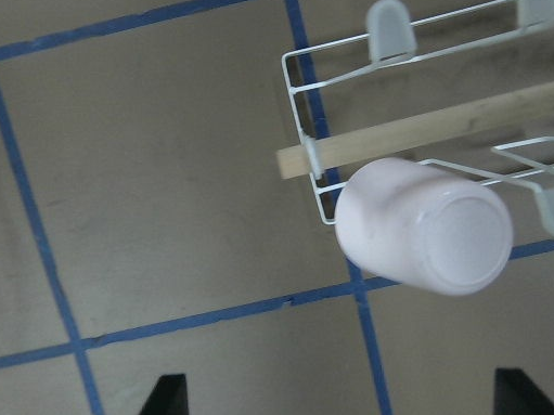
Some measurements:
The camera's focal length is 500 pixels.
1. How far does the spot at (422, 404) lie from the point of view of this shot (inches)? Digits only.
16.6
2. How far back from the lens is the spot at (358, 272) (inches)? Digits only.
15.9
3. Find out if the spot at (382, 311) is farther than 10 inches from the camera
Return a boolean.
true
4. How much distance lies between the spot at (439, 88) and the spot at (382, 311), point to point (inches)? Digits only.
7.2
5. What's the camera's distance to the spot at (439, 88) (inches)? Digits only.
14.8
